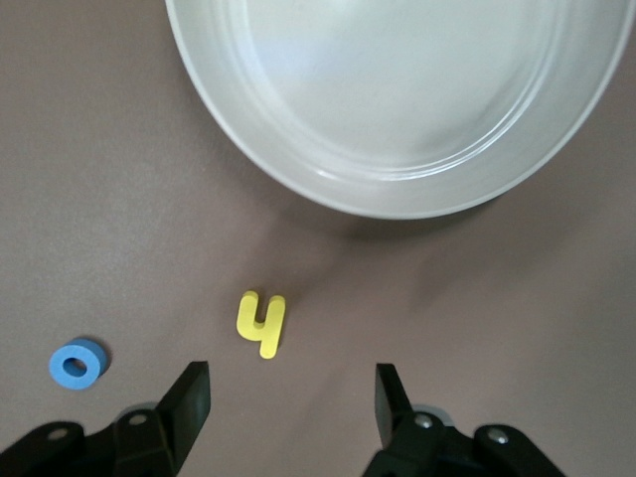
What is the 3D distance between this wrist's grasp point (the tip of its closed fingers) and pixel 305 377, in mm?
55

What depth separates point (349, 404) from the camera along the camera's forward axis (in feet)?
0.728

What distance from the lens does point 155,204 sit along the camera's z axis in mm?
190

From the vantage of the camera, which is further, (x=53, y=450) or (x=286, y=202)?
(x=286, y=202)

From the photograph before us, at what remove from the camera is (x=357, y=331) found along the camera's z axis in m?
0.213

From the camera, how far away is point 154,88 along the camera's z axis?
179 millimetres

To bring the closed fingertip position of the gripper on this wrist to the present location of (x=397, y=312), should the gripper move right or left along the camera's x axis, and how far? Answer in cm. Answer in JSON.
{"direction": "right", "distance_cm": 5.4}

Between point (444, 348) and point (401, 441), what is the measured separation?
0.422 feet

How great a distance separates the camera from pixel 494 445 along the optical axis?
0.099 meters

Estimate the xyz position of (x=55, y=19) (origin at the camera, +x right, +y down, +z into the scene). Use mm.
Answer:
(-118, -98, 170)

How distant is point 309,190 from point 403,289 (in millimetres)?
82

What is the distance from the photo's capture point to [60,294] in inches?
7.67

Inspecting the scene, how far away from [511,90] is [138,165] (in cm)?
18.6

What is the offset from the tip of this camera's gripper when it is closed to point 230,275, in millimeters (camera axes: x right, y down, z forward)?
(-36, -41, 36)

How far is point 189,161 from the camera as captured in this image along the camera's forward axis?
7.36 inches

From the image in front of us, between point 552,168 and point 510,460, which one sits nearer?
point 510,460

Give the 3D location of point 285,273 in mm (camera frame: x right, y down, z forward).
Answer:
(-18, 18, 202)

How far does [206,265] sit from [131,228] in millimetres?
41

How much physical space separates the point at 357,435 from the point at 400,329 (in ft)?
0.233

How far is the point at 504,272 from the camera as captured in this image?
0.699ft

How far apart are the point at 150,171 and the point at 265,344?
4.14 inches

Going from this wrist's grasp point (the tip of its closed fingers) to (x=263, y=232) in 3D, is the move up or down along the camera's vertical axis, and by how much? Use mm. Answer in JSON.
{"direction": "up", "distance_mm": 64}

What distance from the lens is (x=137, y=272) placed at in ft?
0.642

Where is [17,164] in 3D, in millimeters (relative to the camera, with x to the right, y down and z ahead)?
(-144, -36, 181)

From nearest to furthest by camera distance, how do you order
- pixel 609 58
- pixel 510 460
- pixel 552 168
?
pixel 510 460
pixel 609 58
pixel 552 168

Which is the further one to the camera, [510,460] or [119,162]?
[119,162]

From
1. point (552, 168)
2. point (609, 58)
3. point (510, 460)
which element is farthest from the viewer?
point (552, 168)
